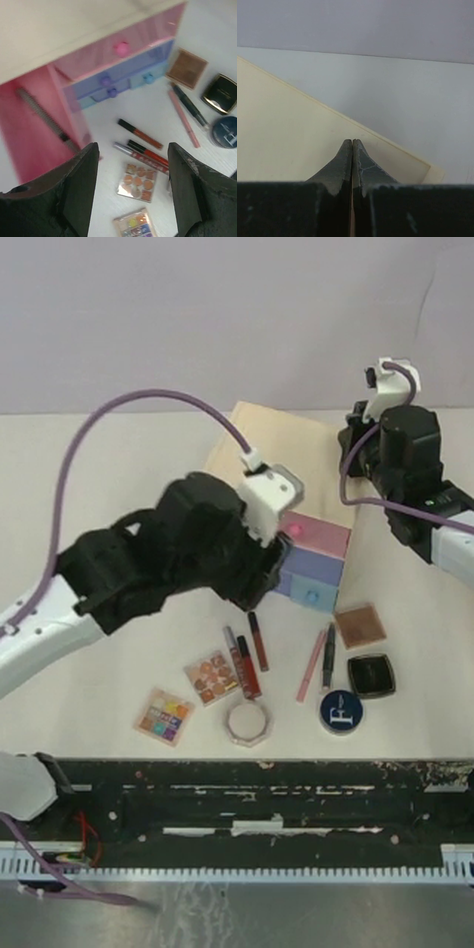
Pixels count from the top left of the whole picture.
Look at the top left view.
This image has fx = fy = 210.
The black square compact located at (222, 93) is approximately 6.5 cm in width.
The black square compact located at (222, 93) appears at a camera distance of 42.4 cm.
